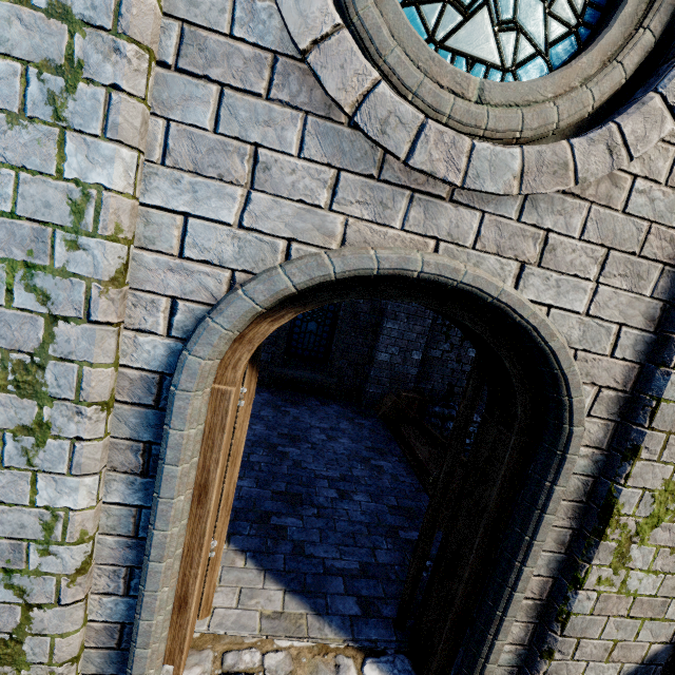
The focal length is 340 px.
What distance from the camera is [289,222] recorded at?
1.58m

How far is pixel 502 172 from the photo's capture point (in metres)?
1.62

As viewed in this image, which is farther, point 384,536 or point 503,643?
point 384,536

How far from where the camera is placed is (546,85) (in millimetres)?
1728

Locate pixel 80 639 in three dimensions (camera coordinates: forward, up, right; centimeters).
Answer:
(184, -164, -140)

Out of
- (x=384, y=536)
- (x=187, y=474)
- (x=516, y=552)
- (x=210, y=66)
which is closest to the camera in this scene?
(x=210, y=66)

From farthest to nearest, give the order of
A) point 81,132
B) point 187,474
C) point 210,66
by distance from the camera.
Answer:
point 187,474, point 210,66, point 81,132

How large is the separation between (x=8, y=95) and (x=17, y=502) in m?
1.73

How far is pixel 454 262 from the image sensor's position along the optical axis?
1.61 m

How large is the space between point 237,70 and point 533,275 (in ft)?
5.59

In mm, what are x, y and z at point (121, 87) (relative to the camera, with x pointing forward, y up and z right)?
(1300, 965, -831)

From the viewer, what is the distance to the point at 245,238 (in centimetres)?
157

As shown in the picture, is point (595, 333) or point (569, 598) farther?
point (569, 598)

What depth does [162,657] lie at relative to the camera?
1.97 metres

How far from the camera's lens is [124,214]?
4.65 ft

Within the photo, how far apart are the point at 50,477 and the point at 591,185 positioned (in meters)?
3.00

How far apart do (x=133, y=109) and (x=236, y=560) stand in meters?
3.45

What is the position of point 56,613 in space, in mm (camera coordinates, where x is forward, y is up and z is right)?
(1722, -1407, -1434)

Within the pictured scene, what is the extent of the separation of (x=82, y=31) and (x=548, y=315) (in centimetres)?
241

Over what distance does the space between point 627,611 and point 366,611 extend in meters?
1.89

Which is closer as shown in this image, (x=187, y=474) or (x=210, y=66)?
(x=210, y=66)

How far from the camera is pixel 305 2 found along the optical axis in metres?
1.38

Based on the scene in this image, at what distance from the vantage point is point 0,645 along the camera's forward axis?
1.72m
